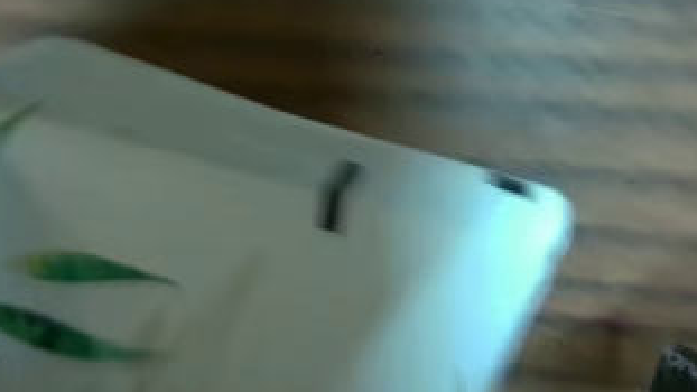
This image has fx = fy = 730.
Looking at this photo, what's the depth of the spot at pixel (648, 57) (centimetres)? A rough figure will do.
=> Roughly 10 centimetres.
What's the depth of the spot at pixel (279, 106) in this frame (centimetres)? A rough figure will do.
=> Roughly 10 centimetres.
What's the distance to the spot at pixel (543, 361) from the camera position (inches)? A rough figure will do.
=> Roughly 4 inches.
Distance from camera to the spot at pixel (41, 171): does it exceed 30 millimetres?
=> Yes.
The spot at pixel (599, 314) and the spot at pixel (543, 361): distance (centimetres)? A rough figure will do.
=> Roughly 1 centimetre.
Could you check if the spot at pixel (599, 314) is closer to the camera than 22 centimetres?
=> Yes.
